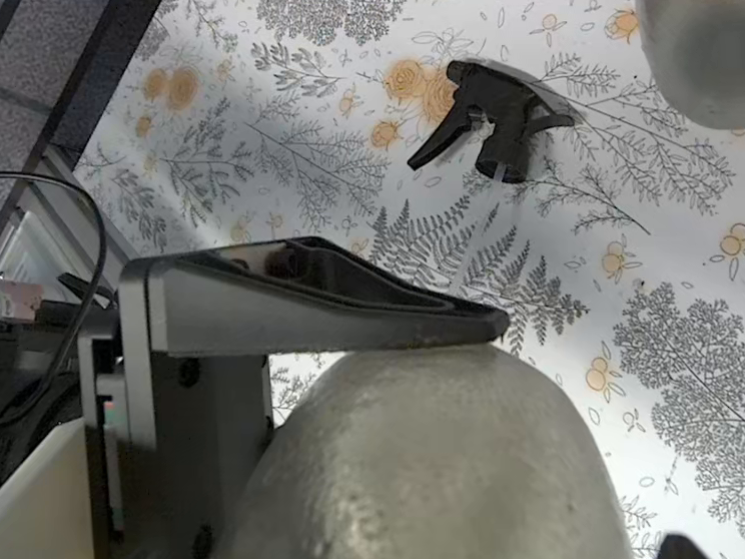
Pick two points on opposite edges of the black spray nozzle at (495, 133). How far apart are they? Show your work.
Actual span ≈ 6.7 cm
Edges: (479, 173), (522, 71)
Span in pixels = √((522 - 479)² + (173 - 71)²) = 111 px
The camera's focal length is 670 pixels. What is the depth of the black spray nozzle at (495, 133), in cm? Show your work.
Depth = focal length × actual span / span in pixels = 670 × 6.7 / 111 = 40.4 cm
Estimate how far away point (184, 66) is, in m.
0.612
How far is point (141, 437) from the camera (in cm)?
16.3
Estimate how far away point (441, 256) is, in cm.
43.3
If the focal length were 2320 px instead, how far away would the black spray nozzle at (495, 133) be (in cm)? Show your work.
Depth = focal length × actual span / span in pixels = 2320 × 6.7 / 111 = 140.0 cm
